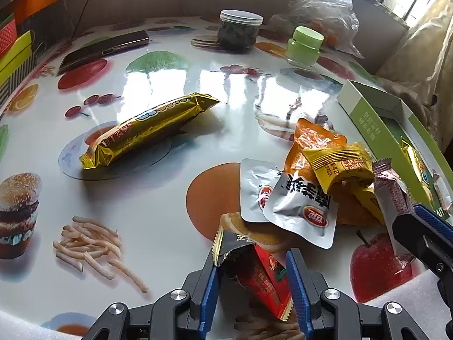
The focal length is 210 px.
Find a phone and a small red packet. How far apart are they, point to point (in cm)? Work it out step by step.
Phone: at (133, 40), depth ≈ 22.9 cm
Small red packet: at (249, 265), depth ≈ 10.9 cm
Offset across the image ≈ 35.6 cm
Depth offset = 22.9 − 10.9 = 12.0 cm
Total distance = √(offset across the image² + depth offset²) = √(35.6² + 12.0²) = 37.6 cm
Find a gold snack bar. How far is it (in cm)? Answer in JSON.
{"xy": [161, 121], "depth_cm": 14.8}
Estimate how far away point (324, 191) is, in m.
0.140
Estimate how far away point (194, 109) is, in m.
0.163
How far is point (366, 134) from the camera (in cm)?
22.2
